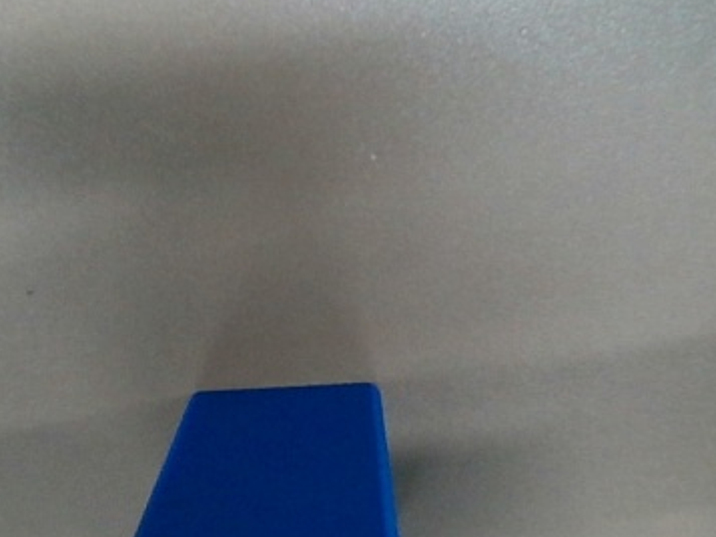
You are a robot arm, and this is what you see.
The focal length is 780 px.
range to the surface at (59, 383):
0.180 metres
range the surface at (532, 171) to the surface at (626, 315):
0.041 metres
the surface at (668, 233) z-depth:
0.174 metres
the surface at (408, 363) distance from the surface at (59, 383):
0.083 metres
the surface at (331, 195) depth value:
0.170 metres
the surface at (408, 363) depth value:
0.181 metres
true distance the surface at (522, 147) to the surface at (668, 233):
0.039 metres
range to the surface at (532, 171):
0.170 metres
